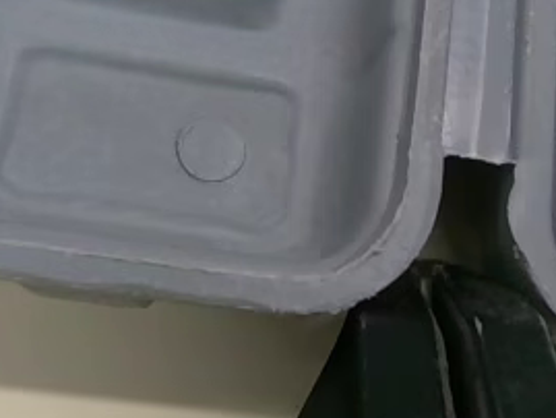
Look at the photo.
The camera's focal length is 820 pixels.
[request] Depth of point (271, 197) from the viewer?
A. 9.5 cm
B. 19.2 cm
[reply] A.
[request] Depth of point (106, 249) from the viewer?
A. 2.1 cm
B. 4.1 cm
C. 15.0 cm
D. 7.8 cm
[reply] D.
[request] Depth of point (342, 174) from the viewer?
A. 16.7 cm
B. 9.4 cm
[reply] B.
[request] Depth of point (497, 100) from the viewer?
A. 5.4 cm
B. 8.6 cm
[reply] B.
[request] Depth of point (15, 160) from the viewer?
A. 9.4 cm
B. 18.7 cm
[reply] A.
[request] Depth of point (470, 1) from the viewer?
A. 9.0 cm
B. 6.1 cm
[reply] A.
